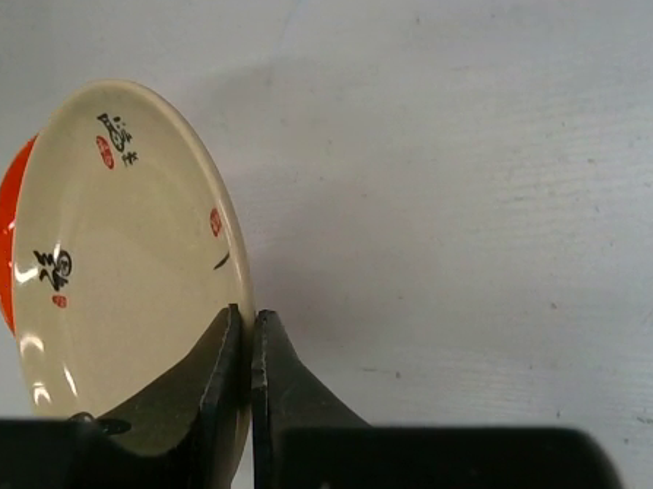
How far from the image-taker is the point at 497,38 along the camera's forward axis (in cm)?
24.4

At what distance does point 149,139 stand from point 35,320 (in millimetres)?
103

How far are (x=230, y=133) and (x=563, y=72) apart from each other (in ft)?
0.51

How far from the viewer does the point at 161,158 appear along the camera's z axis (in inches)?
6.97

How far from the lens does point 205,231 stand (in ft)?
0.55

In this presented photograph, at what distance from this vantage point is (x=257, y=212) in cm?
29.1

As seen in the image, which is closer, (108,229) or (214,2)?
(108,229)

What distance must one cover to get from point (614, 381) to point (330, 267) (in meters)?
0.12

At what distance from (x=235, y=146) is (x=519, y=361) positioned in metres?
0.17

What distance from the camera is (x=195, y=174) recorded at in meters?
0.17

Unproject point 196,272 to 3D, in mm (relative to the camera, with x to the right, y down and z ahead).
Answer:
(-40, 9, 174)

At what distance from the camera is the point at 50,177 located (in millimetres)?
209

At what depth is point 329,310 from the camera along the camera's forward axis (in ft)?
0.90

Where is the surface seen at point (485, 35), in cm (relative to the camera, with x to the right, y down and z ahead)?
(6.6, -8.7, 24.6)

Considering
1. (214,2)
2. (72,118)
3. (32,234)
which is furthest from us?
(214,2)

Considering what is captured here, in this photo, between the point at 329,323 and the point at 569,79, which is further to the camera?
the point at 329,323

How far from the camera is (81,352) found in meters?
0.22

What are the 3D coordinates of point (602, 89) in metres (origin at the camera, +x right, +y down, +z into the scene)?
(0.105, -0.059, 0.229)

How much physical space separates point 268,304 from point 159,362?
0.337 ft

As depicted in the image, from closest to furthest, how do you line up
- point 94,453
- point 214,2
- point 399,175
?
point 94,453 → point 399,175 → point 214,2

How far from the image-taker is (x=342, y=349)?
0.27 meters

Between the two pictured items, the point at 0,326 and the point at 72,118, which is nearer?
the point at 72,118

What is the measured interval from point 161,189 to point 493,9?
15.9 centimetres
